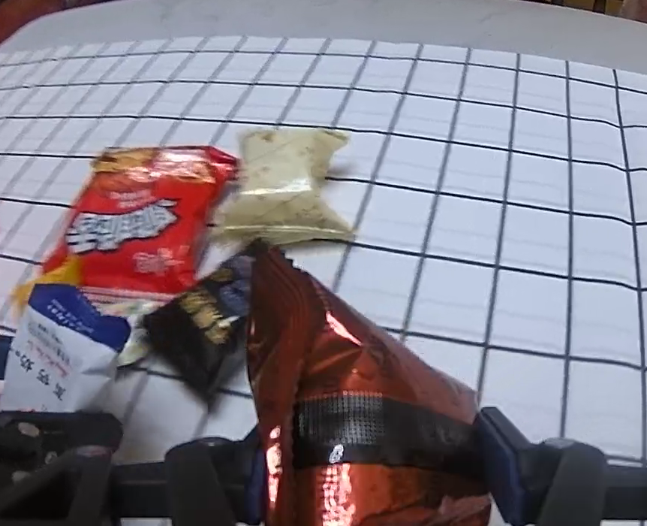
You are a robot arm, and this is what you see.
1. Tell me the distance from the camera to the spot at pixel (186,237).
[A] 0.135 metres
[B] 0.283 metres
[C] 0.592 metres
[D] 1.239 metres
[B] 0.283 metres
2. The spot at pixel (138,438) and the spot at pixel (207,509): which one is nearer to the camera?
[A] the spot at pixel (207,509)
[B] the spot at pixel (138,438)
[A] the spot at pixel (207,509)
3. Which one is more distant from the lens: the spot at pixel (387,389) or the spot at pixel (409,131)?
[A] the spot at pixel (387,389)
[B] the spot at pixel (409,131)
[B] the spot at pixel (409,131)
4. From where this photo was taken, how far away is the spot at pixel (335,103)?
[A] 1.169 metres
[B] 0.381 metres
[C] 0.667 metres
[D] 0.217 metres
[B] 0.381 metres
